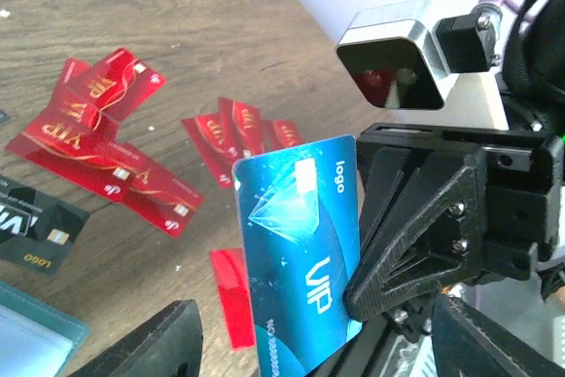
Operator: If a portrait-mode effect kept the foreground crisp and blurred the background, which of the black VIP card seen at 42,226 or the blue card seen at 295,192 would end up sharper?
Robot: The blue card.
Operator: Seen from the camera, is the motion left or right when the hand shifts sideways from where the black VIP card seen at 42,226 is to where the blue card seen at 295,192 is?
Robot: Right.
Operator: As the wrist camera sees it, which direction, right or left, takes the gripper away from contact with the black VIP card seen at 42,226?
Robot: Right.
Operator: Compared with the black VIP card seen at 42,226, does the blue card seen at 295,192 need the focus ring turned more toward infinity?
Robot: No.
